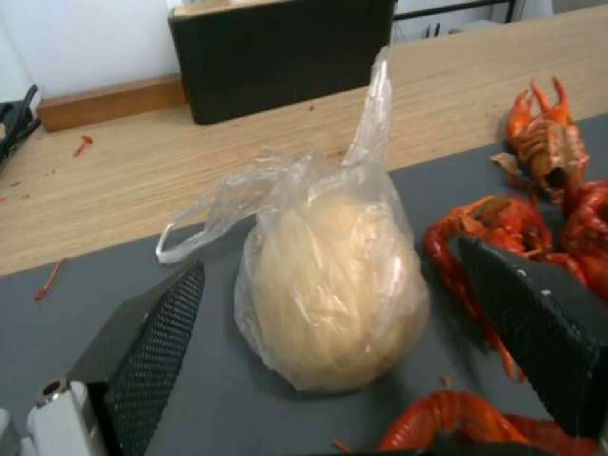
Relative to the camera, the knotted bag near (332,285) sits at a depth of 111 mm.
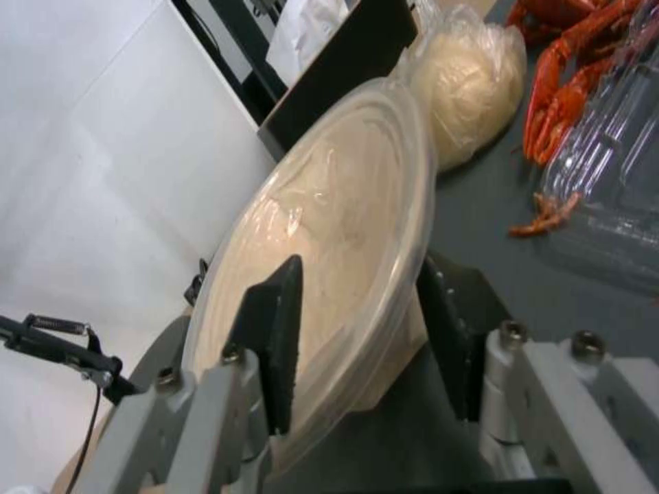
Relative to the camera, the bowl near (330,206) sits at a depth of 216 mm.
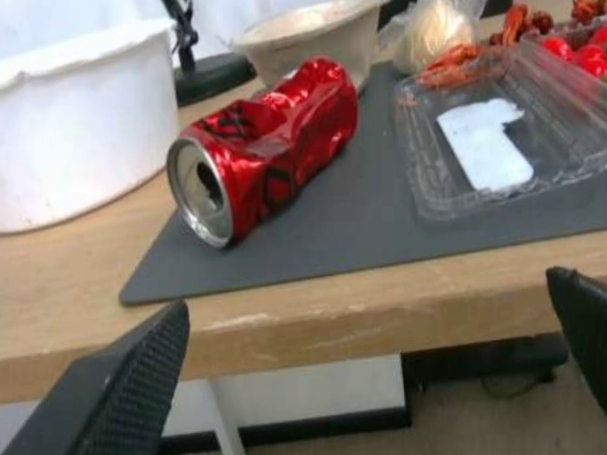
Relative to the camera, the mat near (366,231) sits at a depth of 251 mm.
